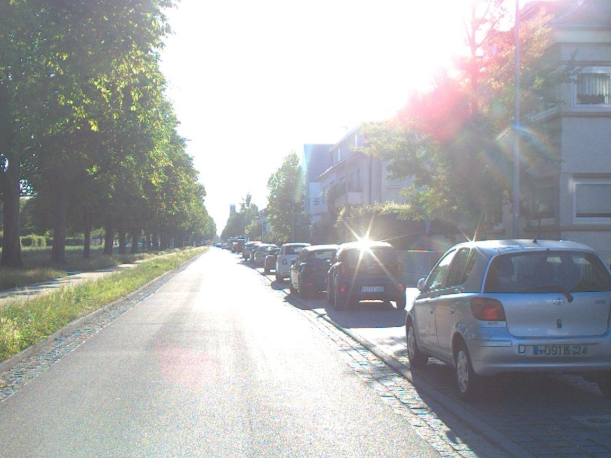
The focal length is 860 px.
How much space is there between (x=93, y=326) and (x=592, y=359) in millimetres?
9553

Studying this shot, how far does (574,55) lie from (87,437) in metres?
19.6

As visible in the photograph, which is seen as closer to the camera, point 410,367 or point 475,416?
point 475,416

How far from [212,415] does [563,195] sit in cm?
1928

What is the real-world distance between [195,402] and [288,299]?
595 inches

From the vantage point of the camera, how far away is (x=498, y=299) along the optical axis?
8.39 metres

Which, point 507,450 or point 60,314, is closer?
point 507,450

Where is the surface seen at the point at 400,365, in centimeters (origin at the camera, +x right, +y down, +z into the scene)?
(117, 161, 1070)

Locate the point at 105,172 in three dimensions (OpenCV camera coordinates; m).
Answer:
(-10.42, -2.81, 43.91)

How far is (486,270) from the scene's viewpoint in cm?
837

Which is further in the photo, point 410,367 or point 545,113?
point 545,113

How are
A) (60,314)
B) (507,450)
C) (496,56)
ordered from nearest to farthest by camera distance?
(507,450) → (60,314) → (496,56)

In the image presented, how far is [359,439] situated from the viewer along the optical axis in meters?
6.75

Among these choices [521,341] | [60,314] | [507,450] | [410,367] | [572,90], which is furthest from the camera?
[572,90]

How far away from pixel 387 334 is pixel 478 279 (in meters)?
5.39

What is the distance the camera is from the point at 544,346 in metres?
7.84

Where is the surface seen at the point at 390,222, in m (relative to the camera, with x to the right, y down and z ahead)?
(3.51, -0.24, 35.86)

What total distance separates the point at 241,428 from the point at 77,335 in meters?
7.36

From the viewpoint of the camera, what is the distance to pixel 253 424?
6.96 m

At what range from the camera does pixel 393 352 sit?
11.8 m

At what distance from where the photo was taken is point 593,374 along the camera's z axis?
8.66 metres

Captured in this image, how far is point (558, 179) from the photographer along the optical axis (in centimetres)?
2504

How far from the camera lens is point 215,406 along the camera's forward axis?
7.67 m
